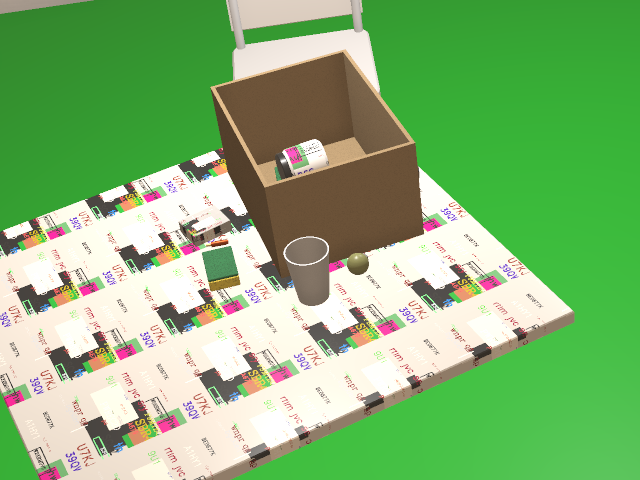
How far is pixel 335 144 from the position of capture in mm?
2905

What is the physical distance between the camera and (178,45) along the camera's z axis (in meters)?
5.236

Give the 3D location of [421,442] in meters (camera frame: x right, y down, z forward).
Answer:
(0.263, 0.524, 3.411)

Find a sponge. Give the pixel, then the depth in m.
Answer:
(221, 268), 2.566 m

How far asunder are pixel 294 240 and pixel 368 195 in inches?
6.73

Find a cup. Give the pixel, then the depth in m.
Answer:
(309, 269), 2.422 m

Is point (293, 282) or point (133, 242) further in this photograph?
point (133, 242)

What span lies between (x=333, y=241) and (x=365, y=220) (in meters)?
0.074

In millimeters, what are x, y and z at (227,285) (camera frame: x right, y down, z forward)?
(-180, 88, 2559)

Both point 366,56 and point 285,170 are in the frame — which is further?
point 366,56

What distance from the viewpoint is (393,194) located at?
2.539m

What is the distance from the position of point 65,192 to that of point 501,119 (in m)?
1.519

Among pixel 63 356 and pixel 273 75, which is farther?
pixel 273 75

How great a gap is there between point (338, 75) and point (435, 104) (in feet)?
6.199

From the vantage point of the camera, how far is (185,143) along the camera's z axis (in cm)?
466.8

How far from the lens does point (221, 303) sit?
8.302 ft

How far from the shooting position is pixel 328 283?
248.2cm

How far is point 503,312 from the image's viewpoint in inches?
94.90

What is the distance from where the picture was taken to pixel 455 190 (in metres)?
4.250
